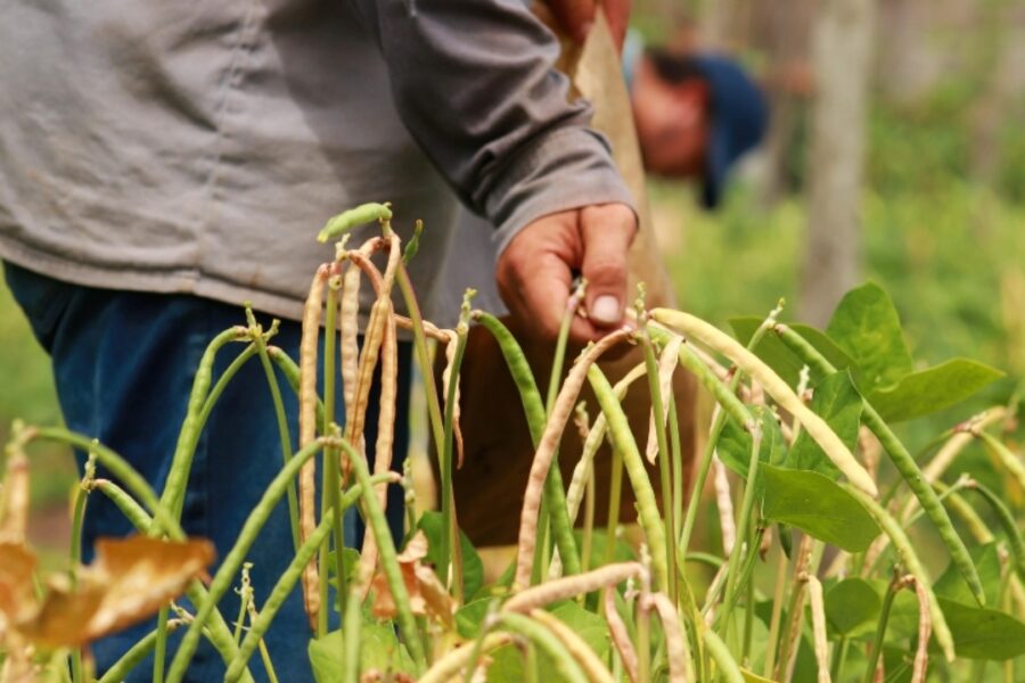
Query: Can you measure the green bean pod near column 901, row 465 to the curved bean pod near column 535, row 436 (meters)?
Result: 0.216 m
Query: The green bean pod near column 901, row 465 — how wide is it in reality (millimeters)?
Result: 12 mm
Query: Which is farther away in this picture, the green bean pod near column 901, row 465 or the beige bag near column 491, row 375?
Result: the beige bag
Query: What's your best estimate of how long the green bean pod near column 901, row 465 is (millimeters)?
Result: 201 mm
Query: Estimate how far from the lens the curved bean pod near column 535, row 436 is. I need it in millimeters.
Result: 1423 mm
